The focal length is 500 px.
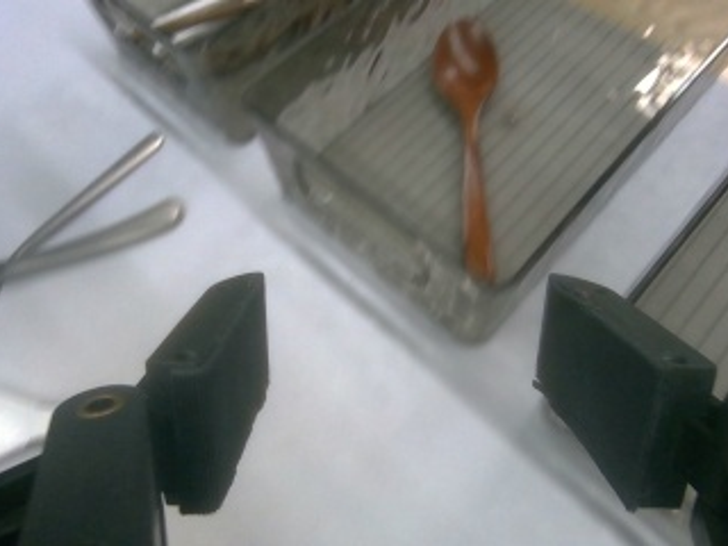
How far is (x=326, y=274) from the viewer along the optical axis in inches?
10.77

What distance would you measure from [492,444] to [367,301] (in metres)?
0.094

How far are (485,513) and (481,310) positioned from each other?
92 mm

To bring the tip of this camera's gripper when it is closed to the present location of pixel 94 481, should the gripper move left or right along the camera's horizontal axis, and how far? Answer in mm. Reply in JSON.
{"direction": "left", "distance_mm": 36}

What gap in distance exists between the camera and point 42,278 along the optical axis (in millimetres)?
288

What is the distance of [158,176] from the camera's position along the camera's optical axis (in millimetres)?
313

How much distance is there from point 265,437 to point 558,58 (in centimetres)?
29.4

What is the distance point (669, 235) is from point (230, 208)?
0.813ft

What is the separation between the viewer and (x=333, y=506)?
0.225 m

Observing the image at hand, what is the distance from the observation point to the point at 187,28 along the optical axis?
1.176 ft

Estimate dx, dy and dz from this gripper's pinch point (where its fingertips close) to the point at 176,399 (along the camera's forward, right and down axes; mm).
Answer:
(-47, -32, 10)

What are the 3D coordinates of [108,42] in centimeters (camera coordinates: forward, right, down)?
(37.0, -19.4, -17.5)

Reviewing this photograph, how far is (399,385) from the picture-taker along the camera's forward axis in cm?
24.5

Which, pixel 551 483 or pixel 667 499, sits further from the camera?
pixel 551 483

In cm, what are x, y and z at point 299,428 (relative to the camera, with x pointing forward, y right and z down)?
(24.1, -3.2, 7.6)

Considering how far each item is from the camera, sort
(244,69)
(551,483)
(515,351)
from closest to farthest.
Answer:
(551,483), (515,351), (244,69)

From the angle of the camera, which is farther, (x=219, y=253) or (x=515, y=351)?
(x=219, y=253)

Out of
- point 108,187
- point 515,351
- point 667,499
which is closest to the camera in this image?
point 667,499

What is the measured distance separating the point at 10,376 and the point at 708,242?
1.252ft

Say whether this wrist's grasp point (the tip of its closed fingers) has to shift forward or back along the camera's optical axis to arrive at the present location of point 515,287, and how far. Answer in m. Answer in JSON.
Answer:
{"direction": "forward", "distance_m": 0.080}

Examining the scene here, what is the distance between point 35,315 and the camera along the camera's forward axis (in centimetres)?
27.9

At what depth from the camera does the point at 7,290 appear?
0.943ft

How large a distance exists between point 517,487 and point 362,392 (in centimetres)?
8.2

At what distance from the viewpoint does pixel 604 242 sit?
0.267 meters

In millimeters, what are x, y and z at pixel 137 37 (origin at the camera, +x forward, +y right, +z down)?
(307, -142, -148)

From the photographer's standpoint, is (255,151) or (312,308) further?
(255,151)

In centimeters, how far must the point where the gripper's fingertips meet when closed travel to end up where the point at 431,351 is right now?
14.5
